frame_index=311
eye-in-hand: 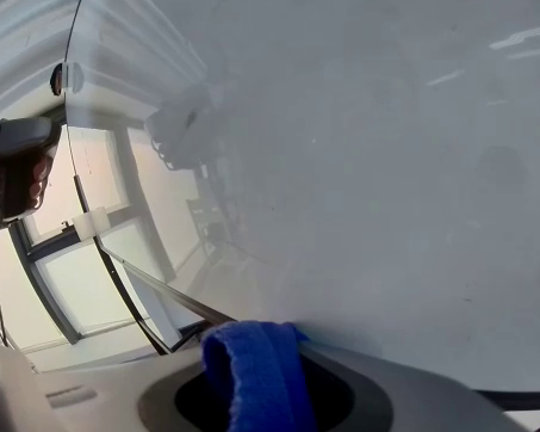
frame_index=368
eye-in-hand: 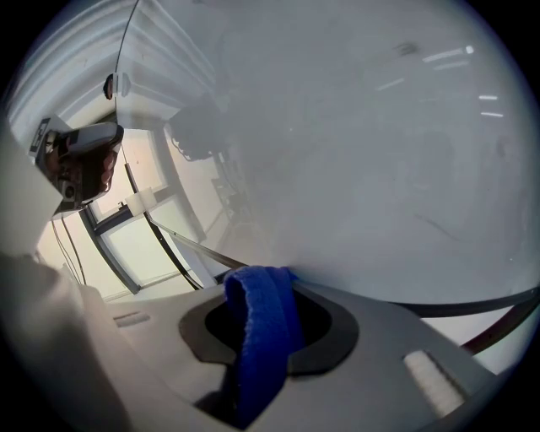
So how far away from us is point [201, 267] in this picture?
101.4 centimeters
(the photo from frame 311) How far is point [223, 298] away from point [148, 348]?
137.1 centimeters
